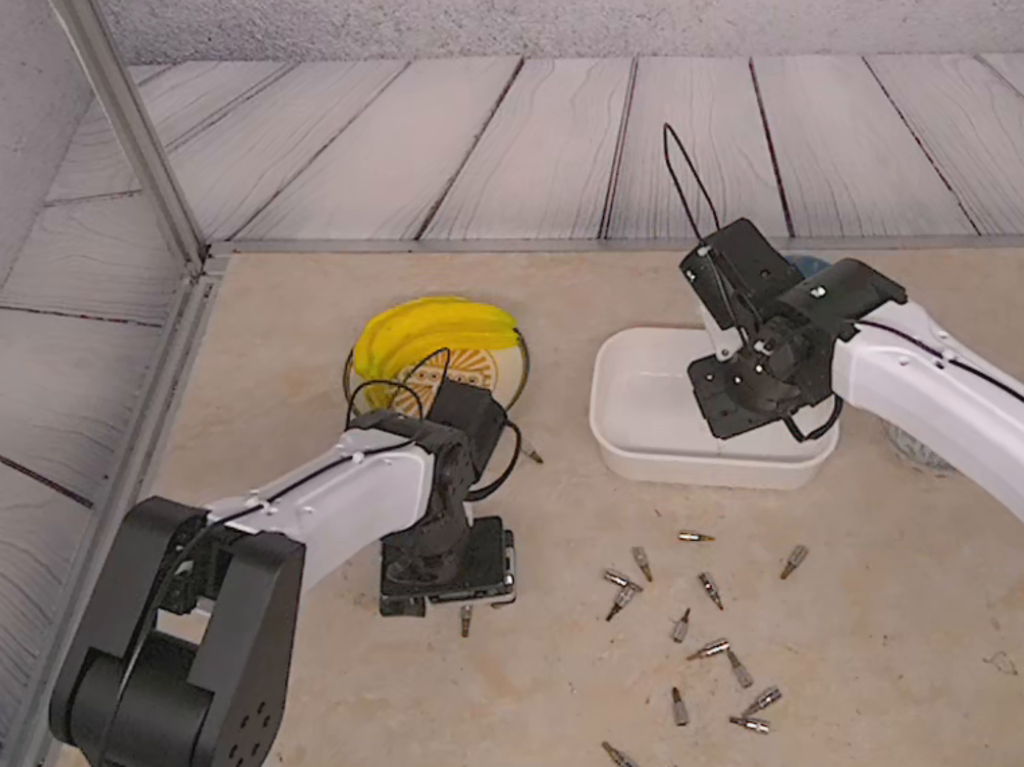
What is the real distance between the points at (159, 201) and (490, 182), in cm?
38.4
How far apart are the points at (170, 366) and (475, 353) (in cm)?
35.8
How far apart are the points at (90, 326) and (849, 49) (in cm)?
84.2
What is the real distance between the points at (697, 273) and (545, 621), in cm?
38.3
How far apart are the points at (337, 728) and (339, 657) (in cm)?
6.3
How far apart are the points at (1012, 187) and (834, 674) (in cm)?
63.8
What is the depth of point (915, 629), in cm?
92.6
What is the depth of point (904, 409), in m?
0.602
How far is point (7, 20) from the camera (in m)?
0.917
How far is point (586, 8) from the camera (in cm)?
103.6
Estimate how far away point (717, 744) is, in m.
0.855
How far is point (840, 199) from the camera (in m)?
1.233
